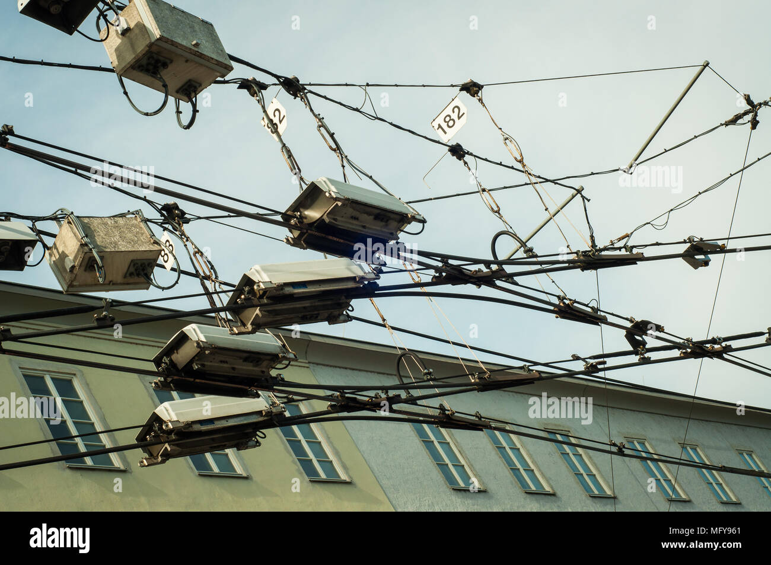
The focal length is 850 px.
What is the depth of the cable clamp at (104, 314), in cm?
744.1
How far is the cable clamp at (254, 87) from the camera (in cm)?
905.5
